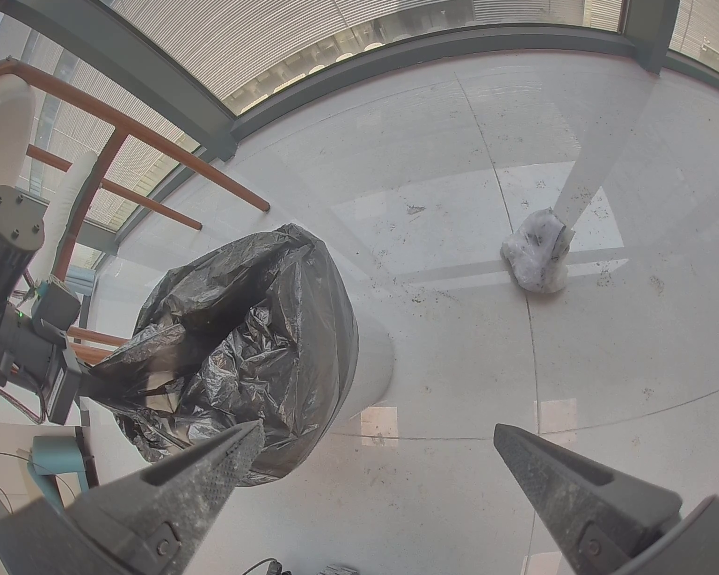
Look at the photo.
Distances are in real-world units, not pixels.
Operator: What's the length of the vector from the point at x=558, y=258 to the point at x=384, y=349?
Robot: 28.3 cm
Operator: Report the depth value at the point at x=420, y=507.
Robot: 28.2 cm
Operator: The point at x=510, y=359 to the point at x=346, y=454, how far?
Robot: 31.0 cm
